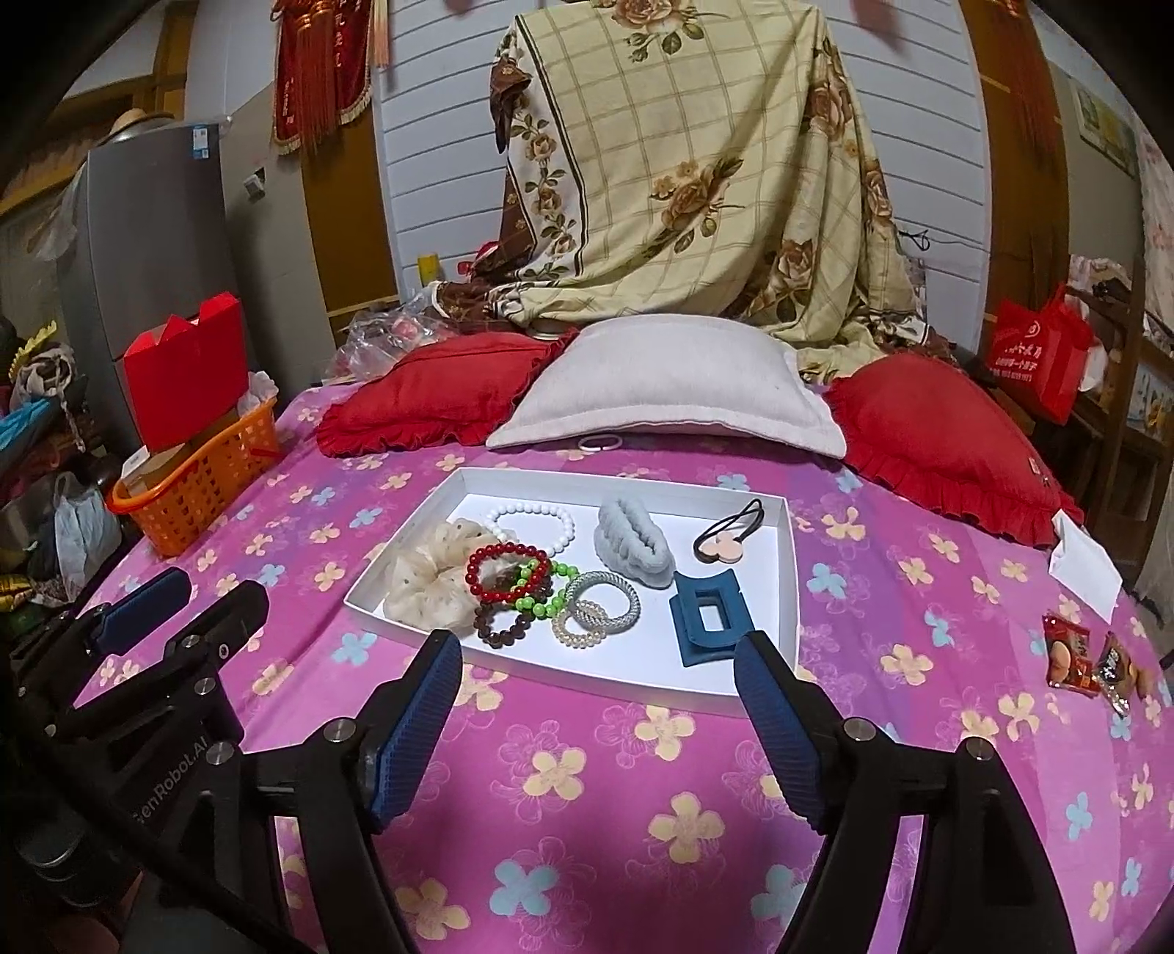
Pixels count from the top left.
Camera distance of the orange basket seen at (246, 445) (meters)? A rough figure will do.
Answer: 0.53 meters
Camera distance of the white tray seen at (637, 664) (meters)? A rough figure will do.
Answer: 0.30 meters
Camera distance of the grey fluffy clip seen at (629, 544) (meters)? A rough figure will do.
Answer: 0.33 meters
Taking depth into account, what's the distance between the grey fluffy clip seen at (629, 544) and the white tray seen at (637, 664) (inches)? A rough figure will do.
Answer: 3 inches
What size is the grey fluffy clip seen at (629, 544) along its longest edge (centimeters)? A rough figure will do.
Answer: 8 centimeters
